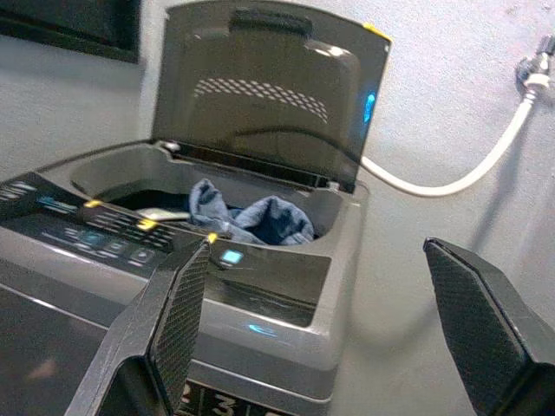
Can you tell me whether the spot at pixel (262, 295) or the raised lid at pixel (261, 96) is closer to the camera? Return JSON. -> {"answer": "spot at pixel (262, 295)"}
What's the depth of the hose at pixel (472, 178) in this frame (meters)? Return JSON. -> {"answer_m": 0.587}
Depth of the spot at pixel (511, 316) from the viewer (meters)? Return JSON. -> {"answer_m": 0.073}
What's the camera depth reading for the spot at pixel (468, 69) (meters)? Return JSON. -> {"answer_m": 0.691}
